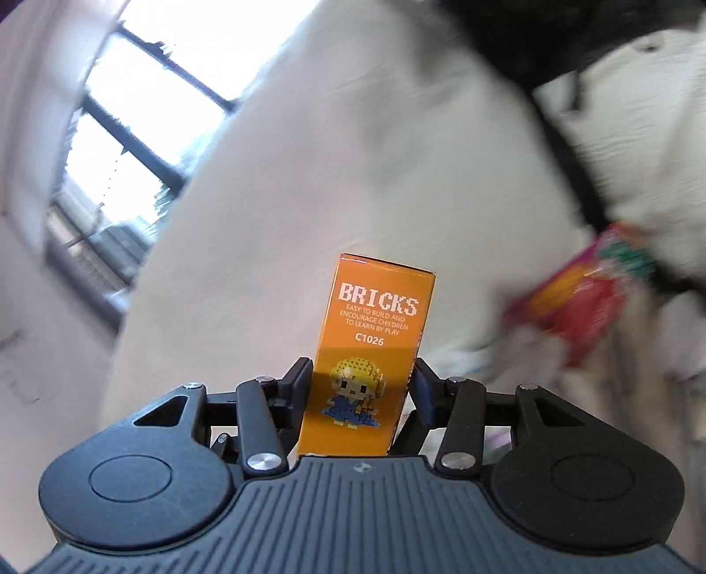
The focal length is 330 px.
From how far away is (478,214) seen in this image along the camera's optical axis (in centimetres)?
30.5

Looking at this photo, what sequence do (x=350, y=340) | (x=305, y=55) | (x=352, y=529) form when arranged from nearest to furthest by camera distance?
(x=352, y=529)
(x=350, y=340)
(x=305, y=55)

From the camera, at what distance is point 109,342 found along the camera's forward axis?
4.537ft

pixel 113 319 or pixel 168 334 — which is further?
pixel 113 319

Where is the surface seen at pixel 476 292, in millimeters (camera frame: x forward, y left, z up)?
(323, -117, 4)

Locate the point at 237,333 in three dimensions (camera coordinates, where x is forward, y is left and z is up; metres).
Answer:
(0.439, 0.175, -0.051)

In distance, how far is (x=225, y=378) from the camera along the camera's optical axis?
0.485 meters

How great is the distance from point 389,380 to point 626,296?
9.89 inches

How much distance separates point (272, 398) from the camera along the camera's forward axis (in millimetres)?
105

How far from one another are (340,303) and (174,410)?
7.3 centimetres

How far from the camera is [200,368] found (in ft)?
1.631

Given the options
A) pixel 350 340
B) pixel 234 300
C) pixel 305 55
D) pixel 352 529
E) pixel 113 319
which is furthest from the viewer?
pixel 113 319

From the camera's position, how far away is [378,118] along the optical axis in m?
0.304

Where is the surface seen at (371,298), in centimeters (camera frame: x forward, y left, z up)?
(12.6, -0.4, -0.1)

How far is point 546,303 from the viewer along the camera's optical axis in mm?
299

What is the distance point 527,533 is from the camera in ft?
0.123

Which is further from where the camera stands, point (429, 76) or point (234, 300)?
point (234, 300)

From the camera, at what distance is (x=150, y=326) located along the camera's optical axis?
0.508 meters

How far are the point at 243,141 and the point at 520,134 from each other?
1.013 feet

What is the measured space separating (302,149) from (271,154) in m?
0.039

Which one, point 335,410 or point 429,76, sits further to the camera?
point 429,76

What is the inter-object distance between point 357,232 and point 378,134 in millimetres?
106

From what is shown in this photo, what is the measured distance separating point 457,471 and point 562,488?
0.84 inches
